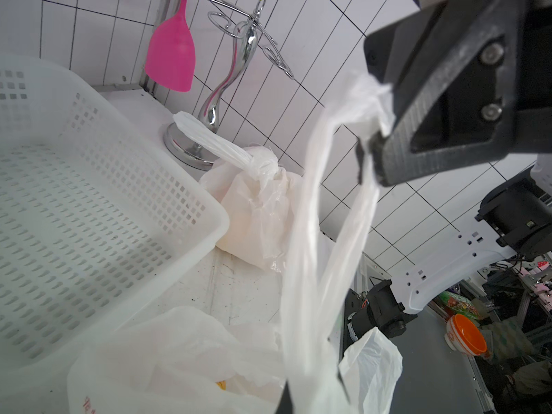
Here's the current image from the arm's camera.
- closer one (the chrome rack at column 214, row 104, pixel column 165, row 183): Pixel column 165, row 183
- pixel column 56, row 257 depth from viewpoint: 32 centimeters
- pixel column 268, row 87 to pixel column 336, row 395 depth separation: 55 centimeters
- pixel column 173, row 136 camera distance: 57 centimeters
